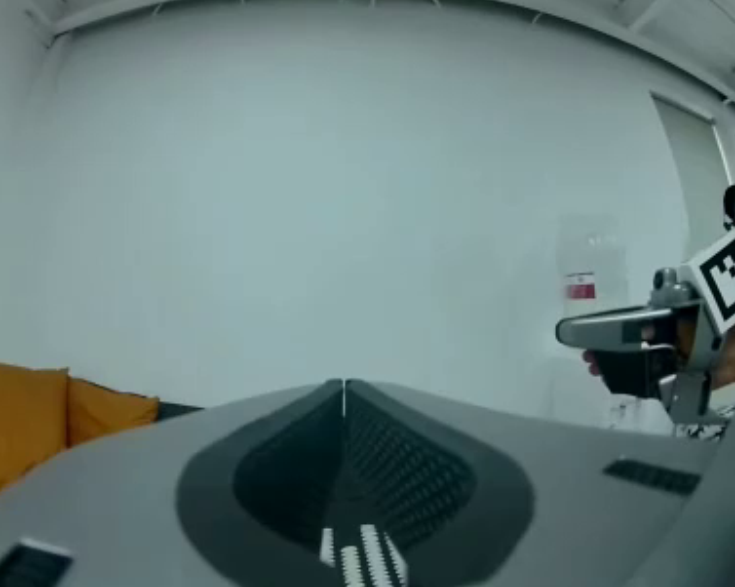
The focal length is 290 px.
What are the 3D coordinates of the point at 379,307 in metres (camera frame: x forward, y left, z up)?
(1.082, -0.043, -0.051)

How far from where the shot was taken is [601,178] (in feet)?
3.873

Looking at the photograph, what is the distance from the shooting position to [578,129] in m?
1.169

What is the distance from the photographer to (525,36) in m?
1.146

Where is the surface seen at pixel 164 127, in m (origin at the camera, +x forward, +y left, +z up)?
(0.982, 0.903, 0.709)

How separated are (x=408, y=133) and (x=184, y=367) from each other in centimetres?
130.0

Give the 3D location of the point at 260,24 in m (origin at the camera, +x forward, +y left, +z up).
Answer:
(1.008, 0.517, 1.317)

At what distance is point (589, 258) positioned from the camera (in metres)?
0.969

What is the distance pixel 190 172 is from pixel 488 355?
1404 millimetres

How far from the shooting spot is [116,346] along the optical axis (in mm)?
982

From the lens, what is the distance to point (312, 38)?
1035 mm

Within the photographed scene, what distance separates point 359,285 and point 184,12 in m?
1.776

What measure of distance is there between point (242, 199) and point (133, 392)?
36.15 inches

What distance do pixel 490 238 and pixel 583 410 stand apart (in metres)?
0.783

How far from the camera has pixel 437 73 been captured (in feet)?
3.595

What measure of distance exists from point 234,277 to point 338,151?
64.1 centimetres

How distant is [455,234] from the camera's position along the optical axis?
3.628 feet

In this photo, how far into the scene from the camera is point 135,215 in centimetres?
98.2
